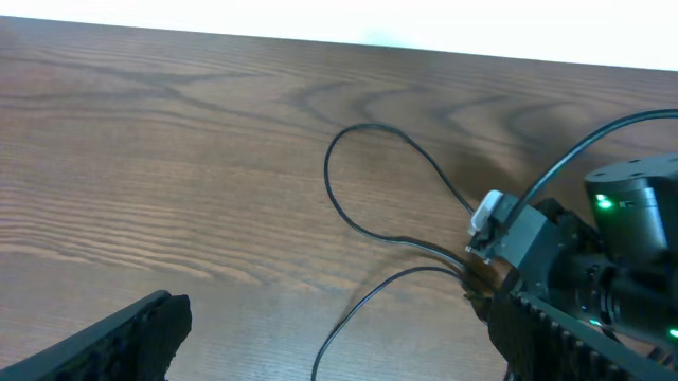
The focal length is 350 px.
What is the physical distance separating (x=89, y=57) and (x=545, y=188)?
675 millimetres

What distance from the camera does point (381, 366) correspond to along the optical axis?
0.387 meters

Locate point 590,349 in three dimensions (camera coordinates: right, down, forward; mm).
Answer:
(47, 30, 65)

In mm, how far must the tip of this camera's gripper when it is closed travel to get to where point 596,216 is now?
219

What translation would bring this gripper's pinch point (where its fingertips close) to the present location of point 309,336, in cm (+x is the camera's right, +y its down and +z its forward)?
(-3.6, 13.5, 30.3)

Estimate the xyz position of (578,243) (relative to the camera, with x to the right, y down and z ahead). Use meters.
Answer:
(0.209, 0.047, 0.300)

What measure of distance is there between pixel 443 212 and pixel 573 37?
28.8 cm

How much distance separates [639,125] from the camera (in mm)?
460

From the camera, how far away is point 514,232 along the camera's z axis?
29.1 centimetres

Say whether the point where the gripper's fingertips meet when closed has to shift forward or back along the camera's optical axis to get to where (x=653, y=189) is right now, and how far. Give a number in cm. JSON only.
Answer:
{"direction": "forward", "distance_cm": 10.6}

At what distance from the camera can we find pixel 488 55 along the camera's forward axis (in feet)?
1.626

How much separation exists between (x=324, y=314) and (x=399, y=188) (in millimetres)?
181

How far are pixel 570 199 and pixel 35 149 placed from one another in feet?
2.366

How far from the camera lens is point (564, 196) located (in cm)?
43.6

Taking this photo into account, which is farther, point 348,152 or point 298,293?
point 348,152

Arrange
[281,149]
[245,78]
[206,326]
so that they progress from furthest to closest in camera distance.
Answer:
[245,78]
[281,149]
[206,326]

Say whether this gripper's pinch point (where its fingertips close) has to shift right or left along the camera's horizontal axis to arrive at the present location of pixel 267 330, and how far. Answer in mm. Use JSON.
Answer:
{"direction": "left", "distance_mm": 85}

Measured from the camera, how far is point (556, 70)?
0.487 m

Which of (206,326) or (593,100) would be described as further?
(593,100)

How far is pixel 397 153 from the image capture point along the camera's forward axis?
1.500 feet

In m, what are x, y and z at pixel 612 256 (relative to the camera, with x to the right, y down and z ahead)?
(0.184, 0.045, 0.231)

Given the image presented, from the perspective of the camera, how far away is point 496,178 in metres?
0.445

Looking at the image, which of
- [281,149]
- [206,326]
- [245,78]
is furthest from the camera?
[245,78]

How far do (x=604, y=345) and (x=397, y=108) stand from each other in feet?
1.431

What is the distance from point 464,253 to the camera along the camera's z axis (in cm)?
41.9

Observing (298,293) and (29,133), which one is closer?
(298,293)

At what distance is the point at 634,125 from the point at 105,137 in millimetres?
725
